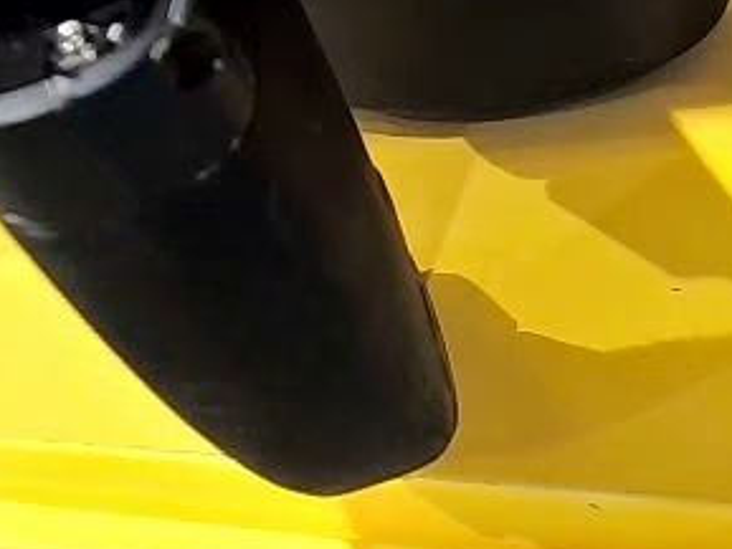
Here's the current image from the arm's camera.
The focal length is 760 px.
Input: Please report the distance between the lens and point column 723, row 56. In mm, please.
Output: I'd estimate 147 millimeters.
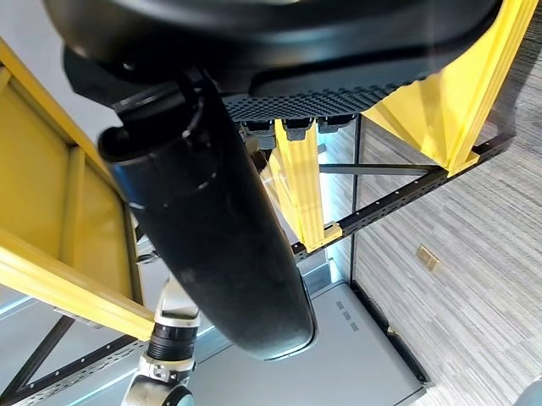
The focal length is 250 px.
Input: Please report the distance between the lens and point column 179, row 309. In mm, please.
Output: I'd estimate 301 millimeters.
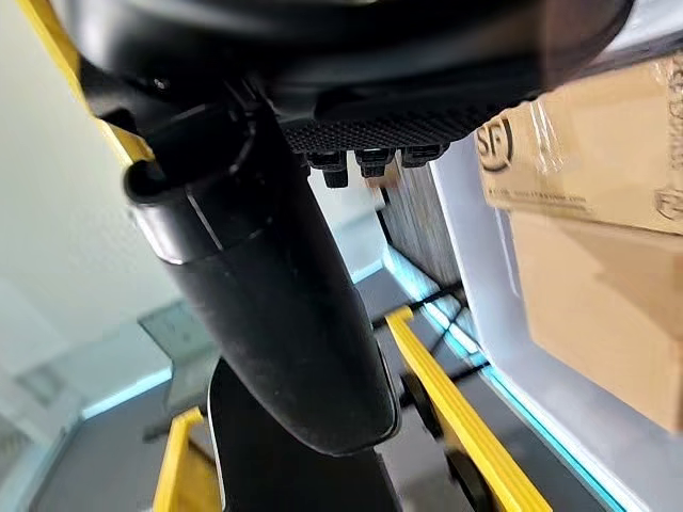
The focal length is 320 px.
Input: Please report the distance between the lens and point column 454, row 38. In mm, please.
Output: I'd estimate 48 millimeters.
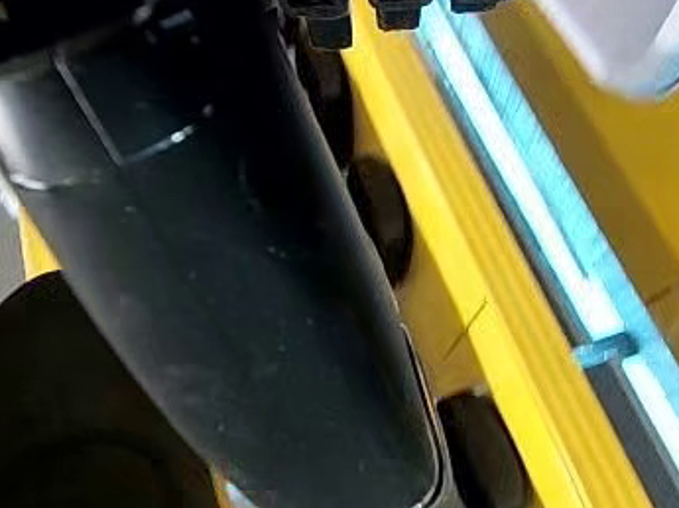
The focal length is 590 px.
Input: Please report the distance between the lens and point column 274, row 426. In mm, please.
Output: I'd estimate 77 millimeters.
